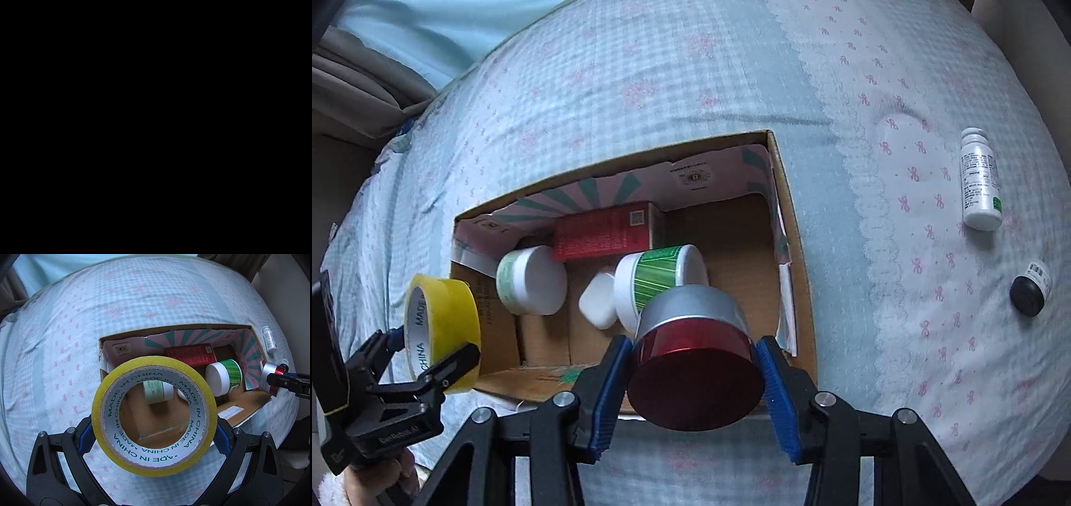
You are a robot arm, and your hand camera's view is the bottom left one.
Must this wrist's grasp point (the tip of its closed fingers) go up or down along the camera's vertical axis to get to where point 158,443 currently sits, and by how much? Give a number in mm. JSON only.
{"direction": "down", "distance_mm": 72}

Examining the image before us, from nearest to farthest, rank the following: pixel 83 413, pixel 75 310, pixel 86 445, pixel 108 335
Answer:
pixel 86 445 → pixel 108 335 → pixel 83 413 → pixel 75 310

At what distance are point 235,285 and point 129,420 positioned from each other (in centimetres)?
67.7

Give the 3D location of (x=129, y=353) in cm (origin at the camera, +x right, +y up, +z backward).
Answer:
(-4.3, 3.3, -19.9)

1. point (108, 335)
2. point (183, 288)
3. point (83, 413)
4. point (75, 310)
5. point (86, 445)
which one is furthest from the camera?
point (183, 288)

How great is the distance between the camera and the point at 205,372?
0.781 ft

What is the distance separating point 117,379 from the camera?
0.278 ft

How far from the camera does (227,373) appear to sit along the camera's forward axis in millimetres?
186

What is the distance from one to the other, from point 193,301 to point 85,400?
0.383 m

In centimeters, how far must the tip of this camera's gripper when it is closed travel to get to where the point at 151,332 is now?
9.5

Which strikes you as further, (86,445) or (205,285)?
(205,285)

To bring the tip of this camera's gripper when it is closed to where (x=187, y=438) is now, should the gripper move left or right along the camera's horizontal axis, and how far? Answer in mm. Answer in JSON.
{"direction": "right", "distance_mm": 29}

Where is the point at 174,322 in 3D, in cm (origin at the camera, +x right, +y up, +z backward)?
(4.6, 12.2, -27.0)

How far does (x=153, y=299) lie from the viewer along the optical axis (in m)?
0.282

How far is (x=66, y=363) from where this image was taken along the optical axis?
223 millimetres

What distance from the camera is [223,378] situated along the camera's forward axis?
0.604 feet

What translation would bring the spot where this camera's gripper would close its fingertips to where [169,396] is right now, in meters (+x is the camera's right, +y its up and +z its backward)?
(0.021, -0.001, -0.047)

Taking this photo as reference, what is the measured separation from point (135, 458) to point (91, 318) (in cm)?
31.1

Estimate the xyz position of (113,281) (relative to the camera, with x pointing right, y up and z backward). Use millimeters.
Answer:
(-140, 303, -291)

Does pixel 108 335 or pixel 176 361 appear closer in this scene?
pixel 176 361

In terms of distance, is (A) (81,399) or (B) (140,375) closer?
(B) (140,375)

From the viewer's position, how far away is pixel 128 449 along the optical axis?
85 mm

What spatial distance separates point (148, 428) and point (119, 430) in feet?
0.417

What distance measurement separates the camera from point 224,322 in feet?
0.953

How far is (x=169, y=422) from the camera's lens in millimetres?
218

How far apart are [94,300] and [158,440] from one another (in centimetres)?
38.2

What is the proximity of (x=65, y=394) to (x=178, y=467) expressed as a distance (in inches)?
10.23
